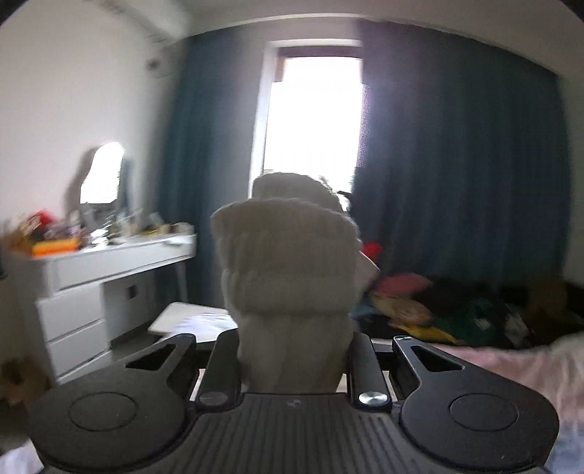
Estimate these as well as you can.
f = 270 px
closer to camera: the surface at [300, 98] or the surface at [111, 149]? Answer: The surface at [111, 149].
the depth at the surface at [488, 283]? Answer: Approx. 1.42 m.
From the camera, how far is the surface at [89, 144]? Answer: Approx. 1.20 m.
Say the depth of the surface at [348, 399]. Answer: Approx. 0.06 m.
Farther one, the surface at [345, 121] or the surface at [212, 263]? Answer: The surface at [212, 263].
